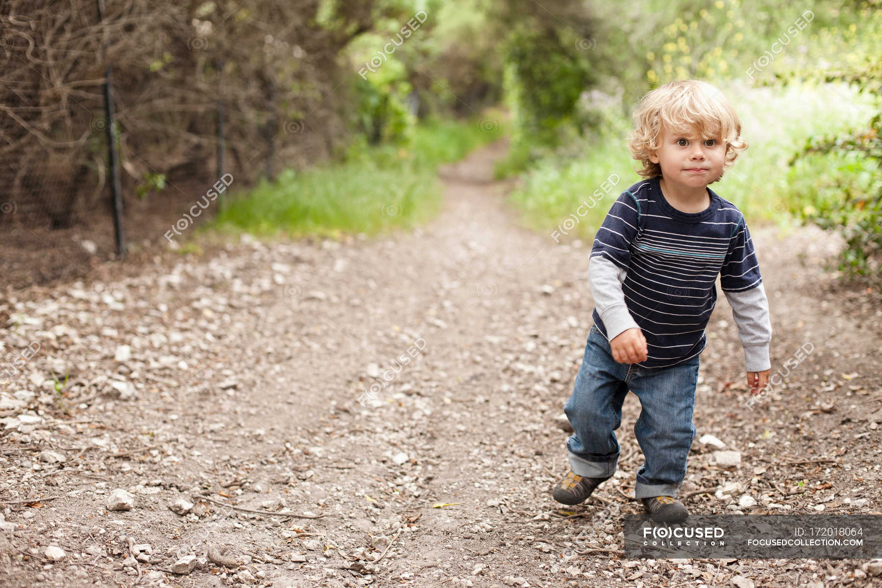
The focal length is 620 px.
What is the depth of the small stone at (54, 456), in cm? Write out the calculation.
Edge pixels: (38, 455), (66, 458)
Actual size ≈ 11.7 cm
Size in the image = √((66 − 38)² + (458 − 455)²) = 28 px
Distance = focal length × actual size / size in the image = 620 × 11.7 / 28 = 259.1 cm
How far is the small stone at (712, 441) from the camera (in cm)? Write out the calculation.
Edge pixels: (701, 436), (725, 449)
Actual size ≈ 13.2 cm
Size in the image = √((725 − 701)² + (449 − 436)²) = 27 px
Distance = focal length × actual size / size in the image = 620 × 13.2 / 27 = 303.1 cm
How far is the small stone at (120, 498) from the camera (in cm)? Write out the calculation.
Edge pixels: (106, 501), (133, 501)
Actual size ≈ 10.5 cm
Size in the image = 133 − 106 = 27 px
Distance = focal length × actual size / size in the image = 620 × 10.5 / 27 = 241.1 cm
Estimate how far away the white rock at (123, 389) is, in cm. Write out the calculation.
Edge pixels: (111, 389), (135, 389)
Actual size ≈ 12.5 cm
Size in the image = 135 − 111 = 24 px
Distance = focal length × actual size / size in the image = 620 × 12.5 / 24 = 322.9 cm
